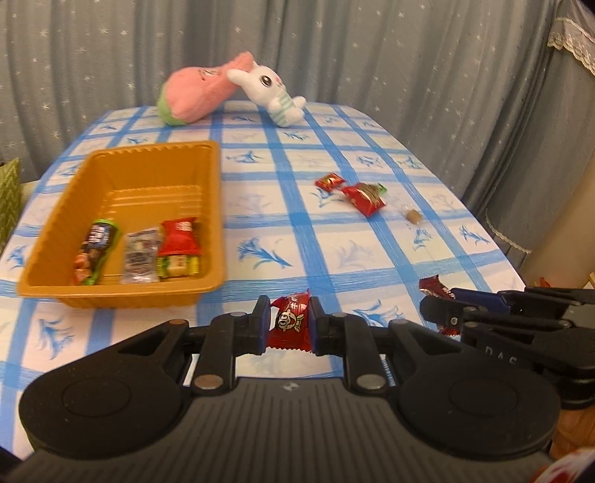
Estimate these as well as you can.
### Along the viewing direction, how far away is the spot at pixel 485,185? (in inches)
47.8

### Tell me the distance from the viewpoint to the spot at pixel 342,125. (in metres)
0.681

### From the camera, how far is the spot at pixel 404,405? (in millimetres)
49

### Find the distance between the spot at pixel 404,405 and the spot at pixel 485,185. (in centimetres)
158.8

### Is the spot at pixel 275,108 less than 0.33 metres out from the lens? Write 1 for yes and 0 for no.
0

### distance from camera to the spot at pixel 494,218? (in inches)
45.2

